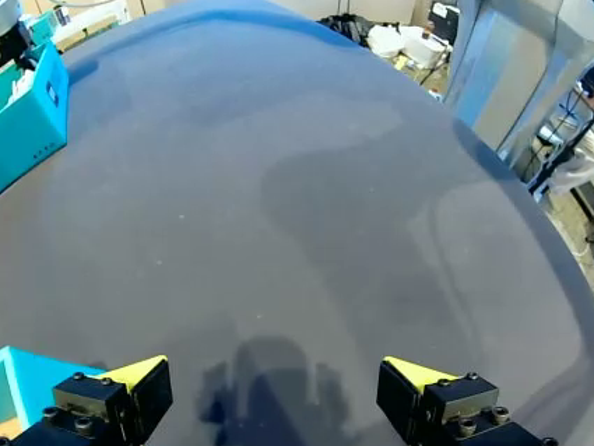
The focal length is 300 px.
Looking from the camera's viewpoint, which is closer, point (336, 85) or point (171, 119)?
point (171, 119)

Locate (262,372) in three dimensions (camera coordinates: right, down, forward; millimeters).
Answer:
(-31, 137, 246)

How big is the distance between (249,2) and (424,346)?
1.030m

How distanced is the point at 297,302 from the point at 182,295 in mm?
118

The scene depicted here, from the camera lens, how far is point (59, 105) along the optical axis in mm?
413

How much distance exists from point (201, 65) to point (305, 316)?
51.8 cm

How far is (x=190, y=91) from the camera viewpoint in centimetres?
46.5

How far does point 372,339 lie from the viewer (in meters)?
0.267

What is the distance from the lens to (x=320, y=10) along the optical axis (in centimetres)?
208.8

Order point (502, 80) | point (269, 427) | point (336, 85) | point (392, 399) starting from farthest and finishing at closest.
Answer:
point (502, 80)
point (336, 85)
point (269, 427)
point (392, 399)

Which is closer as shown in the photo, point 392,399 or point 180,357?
point 392,399

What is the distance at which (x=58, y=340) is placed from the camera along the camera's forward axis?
23.7 centimetres

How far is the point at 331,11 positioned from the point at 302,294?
8.862ft

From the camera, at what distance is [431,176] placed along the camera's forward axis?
38.1 centimetres

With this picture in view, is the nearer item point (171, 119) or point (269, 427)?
point (269, 427)

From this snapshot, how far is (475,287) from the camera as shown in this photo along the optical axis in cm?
30.0

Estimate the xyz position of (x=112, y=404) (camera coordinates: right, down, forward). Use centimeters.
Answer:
(-4.9, 4.8, 5.6)

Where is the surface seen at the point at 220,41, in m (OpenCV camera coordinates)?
(-0.169, -0.430, 0.581)

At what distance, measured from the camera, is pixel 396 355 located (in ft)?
0.848

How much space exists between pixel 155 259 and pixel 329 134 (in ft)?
0.929

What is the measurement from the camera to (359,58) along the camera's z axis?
551 millimetres

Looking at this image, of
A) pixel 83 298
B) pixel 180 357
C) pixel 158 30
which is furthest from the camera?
pixel 158 30

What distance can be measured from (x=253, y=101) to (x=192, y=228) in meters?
0.244
